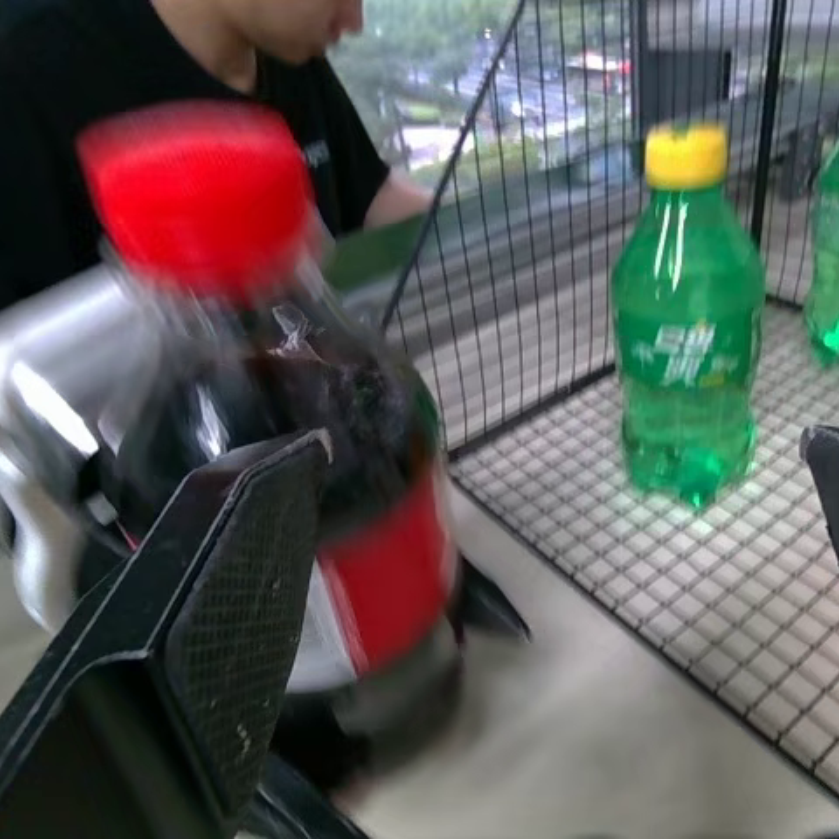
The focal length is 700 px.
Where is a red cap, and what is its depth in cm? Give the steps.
Location: (200, 187)
Endpoints: (104, 225), (306, 174)
Span in the image = √((306 - 104)² + (225 - 174)²) = 208 px
Physical span ≈ 2.9 cm
Distance = focal length × physical span / span in the image = 700 × 2.9 / 208 = 9.8 cm
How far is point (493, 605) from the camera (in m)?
0.254
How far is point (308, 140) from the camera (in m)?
0.799
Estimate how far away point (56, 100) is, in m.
0.563
